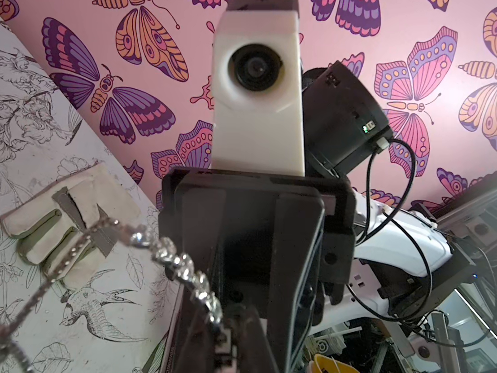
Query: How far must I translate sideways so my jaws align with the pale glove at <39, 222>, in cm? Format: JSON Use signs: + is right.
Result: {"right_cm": -25.5}
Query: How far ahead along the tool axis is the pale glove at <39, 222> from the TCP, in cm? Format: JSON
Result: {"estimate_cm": 26.5}
